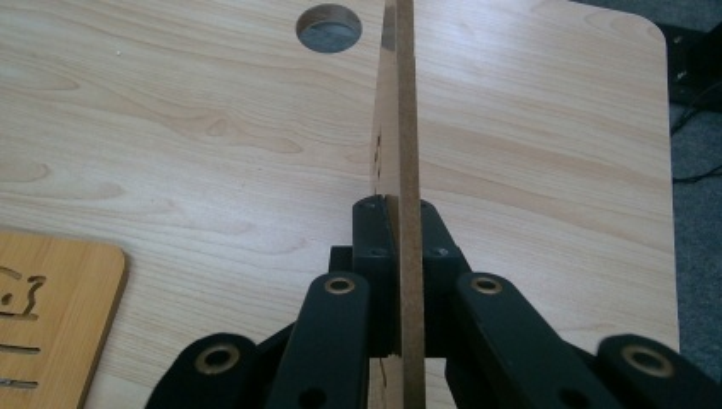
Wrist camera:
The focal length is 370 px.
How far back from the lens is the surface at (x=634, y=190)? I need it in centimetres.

Close to 23.3 cm.

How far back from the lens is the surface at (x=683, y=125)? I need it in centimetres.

Close to 100.6 cm.

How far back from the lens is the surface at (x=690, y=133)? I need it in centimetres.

Close to 99.6 cm.

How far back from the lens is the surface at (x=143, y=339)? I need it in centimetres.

Close to 19.4 cm.

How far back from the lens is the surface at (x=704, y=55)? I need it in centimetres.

Close to 102.6 cm.

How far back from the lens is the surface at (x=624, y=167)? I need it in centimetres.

Close to 23.9 cm.

